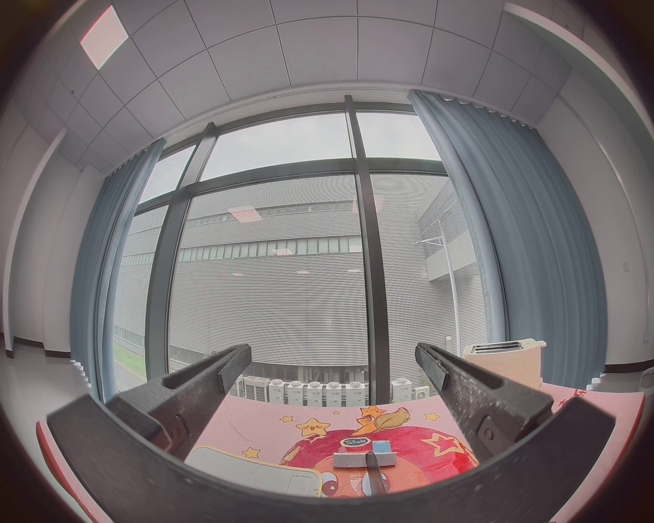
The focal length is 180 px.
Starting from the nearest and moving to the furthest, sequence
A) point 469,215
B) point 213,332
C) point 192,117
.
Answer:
point 469,215 < point 213,332 < point 192,117

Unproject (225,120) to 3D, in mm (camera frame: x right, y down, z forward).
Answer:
(-1048, -1449, 1384)

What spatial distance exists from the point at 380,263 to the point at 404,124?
130.1cm

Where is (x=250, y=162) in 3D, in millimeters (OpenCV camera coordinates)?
(-623, -792, 1270)

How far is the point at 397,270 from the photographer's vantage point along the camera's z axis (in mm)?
904

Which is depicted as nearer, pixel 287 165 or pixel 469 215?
pixel 469 215

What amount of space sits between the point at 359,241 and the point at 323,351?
1.966 ft

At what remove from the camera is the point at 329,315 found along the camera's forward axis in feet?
2.88

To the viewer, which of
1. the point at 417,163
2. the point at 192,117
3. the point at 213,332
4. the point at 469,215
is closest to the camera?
the point at 469,215

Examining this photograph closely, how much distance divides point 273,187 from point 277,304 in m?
0.78

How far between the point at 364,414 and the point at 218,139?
93.97 inches

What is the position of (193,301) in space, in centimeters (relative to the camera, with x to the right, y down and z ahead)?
(-87.3, 26.3, 98.8)

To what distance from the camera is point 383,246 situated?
3.110 feet

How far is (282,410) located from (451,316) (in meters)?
0.88

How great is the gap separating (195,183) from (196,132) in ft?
2.71

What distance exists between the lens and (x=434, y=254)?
906 millimetres

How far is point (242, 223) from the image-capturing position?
1096 mm

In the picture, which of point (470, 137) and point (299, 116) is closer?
point (470, 137)

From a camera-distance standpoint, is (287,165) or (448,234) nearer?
(448,234)

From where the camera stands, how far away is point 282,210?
1.08 m

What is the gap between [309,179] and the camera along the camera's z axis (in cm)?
113.1

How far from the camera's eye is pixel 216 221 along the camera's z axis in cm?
113.8

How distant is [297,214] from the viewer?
3.484 ft
